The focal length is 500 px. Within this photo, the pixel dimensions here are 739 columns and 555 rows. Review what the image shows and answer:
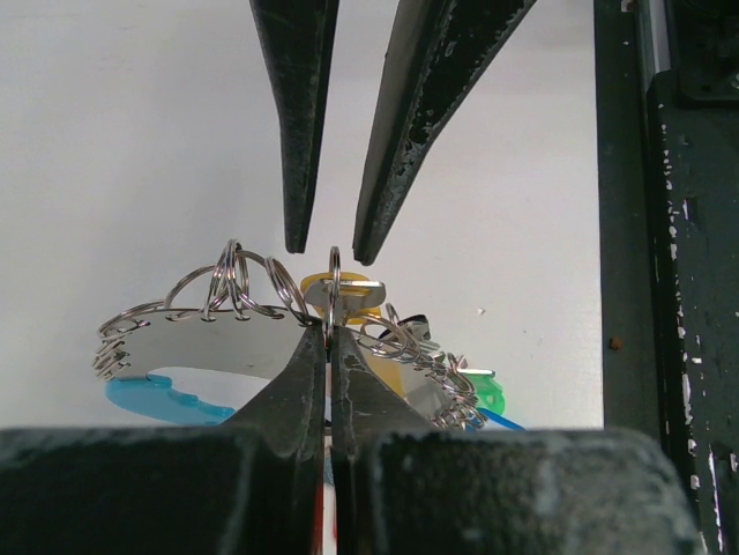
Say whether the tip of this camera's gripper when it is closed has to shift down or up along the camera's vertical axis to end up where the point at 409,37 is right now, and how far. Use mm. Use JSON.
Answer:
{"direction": "up", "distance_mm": 63}

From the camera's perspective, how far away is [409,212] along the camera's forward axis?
1.177 ft

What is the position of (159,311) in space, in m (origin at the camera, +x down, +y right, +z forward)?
(0.010, -0.063, 0.145)

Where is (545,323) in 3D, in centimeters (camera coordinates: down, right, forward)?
(2.8, 10.7, 31.3)

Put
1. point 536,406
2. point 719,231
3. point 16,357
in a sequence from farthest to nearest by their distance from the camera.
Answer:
point 16,357
point 719,231
point 536,406

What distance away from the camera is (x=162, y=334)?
154 millimetres

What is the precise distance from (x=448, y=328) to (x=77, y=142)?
1.213 ft

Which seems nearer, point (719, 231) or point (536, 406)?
point (536, 406)

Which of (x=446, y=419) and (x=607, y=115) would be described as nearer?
(x=446, y=419)

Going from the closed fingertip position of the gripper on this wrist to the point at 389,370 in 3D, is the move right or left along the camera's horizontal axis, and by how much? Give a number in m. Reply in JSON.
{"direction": "right", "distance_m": 0.019}

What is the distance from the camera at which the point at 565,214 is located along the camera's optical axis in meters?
0.342

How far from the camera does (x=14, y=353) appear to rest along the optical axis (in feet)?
1.152

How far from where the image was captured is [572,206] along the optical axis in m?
0.345

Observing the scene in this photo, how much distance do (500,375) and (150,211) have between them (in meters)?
0.291

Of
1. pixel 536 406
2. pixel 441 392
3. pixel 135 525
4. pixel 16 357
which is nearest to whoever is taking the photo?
pixel 135 525

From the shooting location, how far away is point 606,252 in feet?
1.092

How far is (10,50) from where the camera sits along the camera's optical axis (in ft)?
1.663

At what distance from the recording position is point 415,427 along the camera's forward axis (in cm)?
7.8

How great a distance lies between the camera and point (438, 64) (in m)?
0.092

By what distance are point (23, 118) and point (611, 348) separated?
0.541 meters

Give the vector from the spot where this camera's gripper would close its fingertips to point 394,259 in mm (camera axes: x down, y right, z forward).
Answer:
(-31, 29, 195)

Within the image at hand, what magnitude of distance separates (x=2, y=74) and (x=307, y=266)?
1.374ft

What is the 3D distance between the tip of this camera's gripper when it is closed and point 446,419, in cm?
9.0

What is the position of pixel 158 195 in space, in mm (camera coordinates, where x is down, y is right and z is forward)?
(-66, -172, 397)

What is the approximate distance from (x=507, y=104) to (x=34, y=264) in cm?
39.5

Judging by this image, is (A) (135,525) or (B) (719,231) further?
(B) (719,231)

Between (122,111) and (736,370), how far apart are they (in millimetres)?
501
